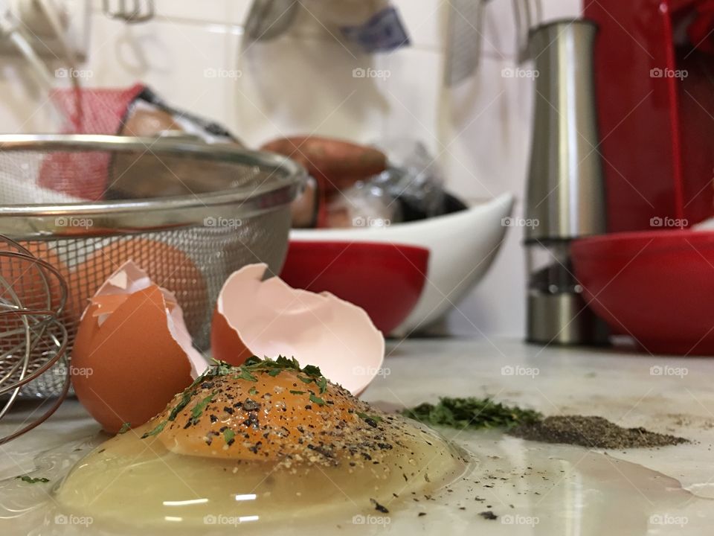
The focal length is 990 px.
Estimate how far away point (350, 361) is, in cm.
32.5
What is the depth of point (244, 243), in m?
0.39
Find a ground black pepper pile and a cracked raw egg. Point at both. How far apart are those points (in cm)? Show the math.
Ground black pepper pile: at (591, 433), depth ≈ 29.8 cm
Cracked raw egg: at (258, 455), depth ≈ 25.2 cm
Difference across the image ≈ 9.6 cm
Depth difference = 29.8 - 25.2 = 4.6 cm
Total distance = √(difference across the image² + depth difference²) = √(9.6² + 4.6²) = 10.6 cm
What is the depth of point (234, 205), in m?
0.36
